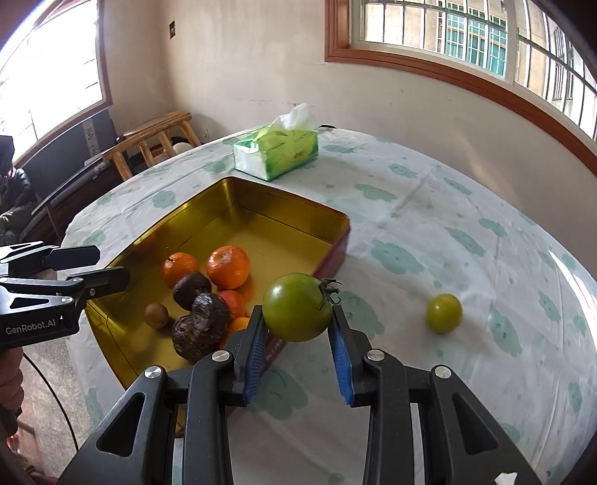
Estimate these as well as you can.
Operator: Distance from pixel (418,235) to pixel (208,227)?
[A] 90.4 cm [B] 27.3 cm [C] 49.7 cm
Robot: B
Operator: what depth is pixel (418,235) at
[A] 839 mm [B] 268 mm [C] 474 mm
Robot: B
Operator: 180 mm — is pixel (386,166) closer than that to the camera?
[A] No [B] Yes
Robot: A
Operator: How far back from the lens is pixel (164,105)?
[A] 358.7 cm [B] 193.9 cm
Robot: B
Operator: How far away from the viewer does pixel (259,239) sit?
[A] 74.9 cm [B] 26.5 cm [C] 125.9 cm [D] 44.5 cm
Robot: B
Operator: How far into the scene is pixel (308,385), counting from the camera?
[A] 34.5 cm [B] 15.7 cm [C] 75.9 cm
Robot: B
